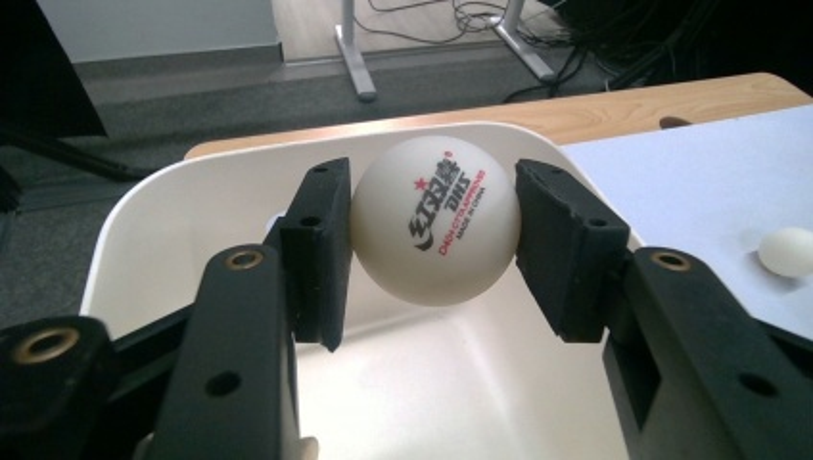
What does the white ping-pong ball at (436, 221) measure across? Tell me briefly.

About 42 millimeters, judging by the image.

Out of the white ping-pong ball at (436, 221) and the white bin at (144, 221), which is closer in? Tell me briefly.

The white ping-pong ball is closer.

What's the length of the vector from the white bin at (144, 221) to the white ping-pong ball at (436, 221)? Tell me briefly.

About 119 millimeters.

